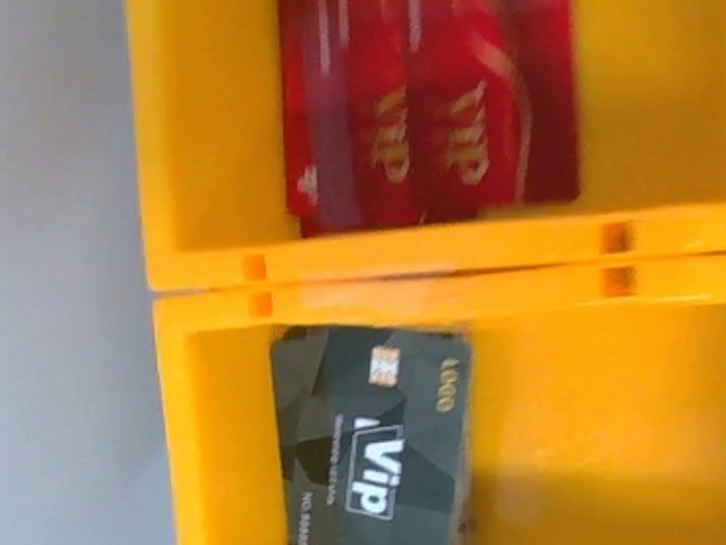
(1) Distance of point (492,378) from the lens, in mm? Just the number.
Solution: 253
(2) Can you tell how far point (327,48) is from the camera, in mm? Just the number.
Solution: 265
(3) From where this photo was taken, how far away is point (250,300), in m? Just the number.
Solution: 0.202
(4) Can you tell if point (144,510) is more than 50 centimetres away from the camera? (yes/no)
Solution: no
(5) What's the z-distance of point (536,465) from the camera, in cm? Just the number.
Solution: 24.8
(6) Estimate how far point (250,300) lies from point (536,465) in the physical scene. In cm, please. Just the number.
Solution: 11.3
